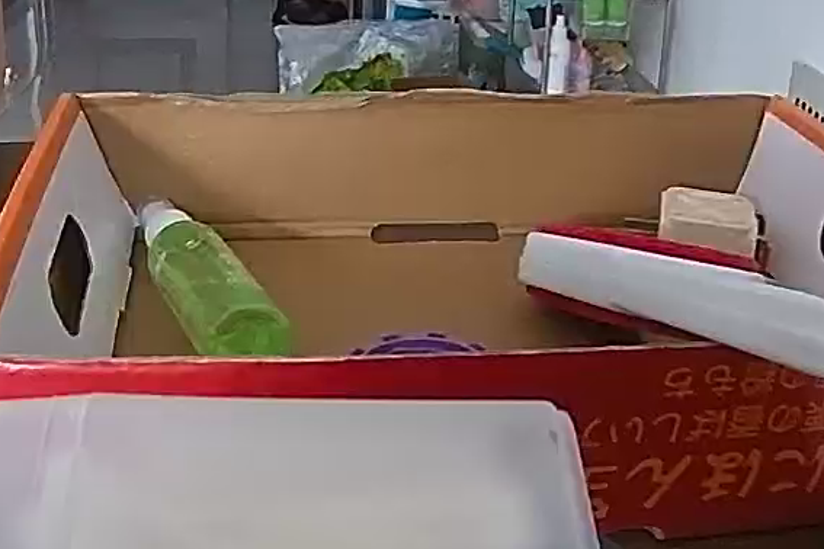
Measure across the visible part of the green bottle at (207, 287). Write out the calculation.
Actual size ≈ 3.2 cm
Edge pixels: (172, 316), (240, 261)
Size in pixels = √((240 − 172)² + (316 − 261)²) = 87 px
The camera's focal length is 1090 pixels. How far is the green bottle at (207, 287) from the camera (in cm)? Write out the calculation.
Depth = focal length × actual size ÷ size in pixels = 1090 × 3.2 ÷ 87 = 40.1 cm
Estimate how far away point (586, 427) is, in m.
0.273
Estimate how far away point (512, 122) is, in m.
0.473
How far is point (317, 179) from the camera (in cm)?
48.1
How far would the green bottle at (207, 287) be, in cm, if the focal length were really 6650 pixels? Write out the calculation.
Depth = focal length × actual size ÷ size in pixels = 6650 × 3.2 ÷ 87 = 244.6 cm
